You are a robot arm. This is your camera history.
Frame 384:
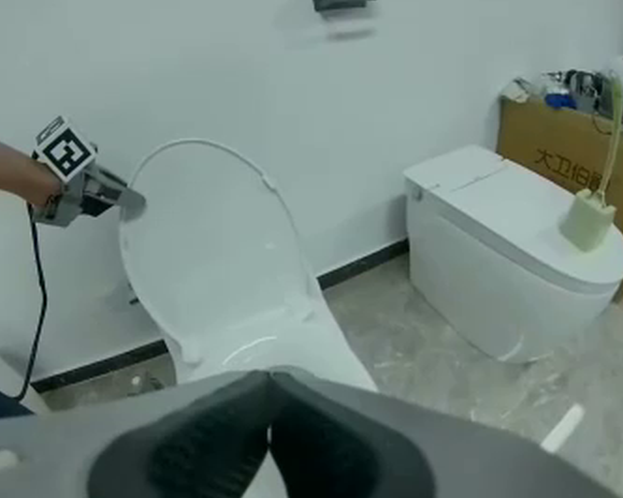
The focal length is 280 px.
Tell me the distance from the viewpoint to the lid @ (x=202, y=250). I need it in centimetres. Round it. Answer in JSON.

{"value_cm": 55}

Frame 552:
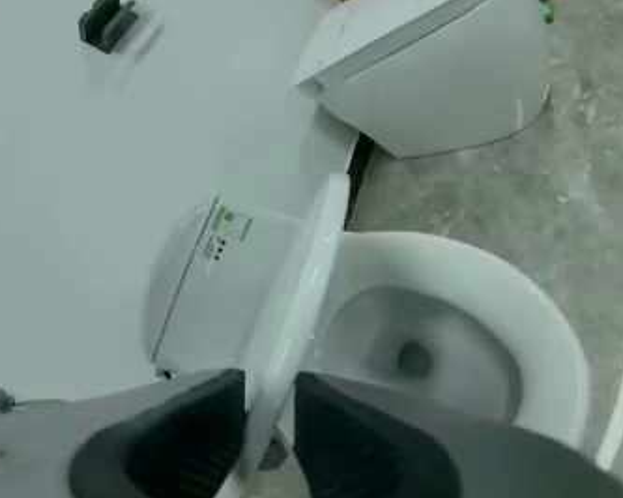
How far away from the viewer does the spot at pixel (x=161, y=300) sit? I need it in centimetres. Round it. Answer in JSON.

{"value_cm": 49}

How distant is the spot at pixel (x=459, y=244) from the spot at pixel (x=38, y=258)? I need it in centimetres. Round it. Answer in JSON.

{"value_cm": 90}

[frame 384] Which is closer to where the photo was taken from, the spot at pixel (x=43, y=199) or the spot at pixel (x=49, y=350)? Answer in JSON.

{"value": "spot at pixel (x=43, y=199)"}

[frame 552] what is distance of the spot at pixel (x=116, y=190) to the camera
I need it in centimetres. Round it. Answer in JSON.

{"value_cm": 65}

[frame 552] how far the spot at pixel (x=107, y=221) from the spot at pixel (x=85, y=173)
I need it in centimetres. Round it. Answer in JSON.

{"value_cm": 15}

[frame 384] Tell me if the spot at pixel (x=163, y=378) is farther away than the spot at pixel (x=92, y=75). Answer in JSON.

{"value": true}

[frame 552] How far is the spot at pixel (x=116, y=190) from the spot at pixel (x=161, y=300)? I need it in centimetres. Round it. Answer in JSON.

{"value_cm": 39}

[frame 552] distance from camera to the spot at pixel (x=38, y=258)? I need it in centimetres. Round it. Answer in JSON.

{"value_cm": 53}

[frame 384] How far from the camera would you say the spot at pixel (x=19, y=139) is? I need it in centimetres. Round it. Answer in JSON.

{"value_cm": 47}

